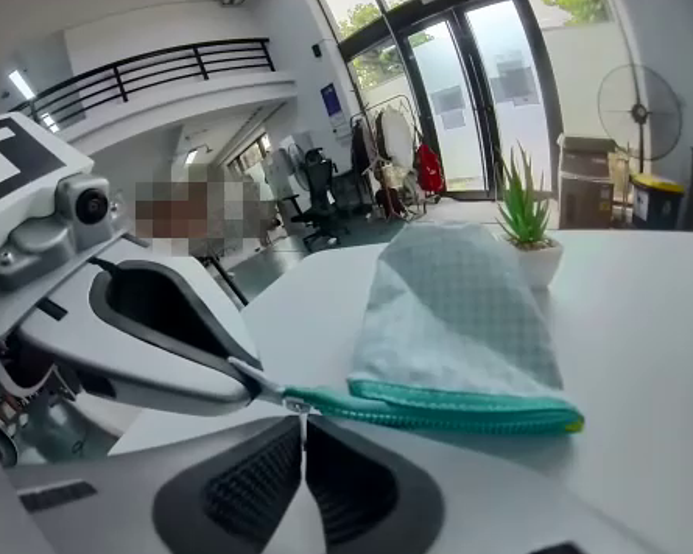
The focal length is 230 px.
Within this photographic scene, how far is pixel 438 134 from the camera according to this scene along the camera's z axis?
2.916 metres

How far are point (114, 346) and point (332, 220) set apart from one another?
10.103 feet

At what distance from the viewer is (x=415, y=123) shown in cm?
288.5

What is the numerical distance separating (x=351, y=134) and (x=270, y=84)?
162.7 centimetres

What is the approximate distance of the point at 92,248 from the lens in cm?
7.9

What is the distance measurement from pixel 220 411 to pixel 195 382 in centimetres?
1.7

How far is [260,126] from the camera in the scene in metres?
4.453

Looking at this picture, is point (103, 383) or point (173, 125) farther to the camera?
point (173, 125)

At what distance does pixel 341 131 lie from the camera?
3421 mm

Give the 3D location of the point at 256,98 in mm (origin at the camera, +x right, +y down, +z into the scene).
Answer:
(-1308, -2876, 3093)

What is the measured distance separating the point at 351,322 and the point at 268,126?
17.914 feet

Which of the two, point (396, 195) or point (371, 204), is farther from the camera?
point (371, 204)

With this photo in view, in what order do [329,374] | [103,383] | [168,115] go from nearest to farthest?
[103,383] < [329,374] < [168,115]

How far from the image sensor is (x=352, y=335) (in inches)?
8.91

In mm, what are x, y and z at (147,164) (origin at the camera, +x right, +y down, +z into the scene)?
(-3496, -2173, 3143)

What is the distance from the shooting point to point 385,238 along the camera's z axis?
267.1 centimetres

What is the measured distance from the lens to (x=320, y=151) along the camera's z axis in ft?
8.452

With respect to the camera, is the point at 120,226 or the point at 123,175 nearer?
the point at 120,226

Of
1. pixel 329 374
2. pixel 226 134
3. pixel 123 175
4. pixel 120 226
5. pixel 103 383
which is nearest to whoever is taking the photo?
pixel 103 383

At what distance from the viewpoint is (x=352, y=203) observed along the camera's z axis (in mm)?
3936

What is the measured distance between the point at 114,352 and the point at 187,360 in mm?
30

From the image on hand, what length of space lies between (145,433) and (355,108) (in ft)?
13.376

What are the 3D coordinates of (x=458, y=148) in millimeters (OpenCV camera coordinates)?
(1501, -1677, 2850)
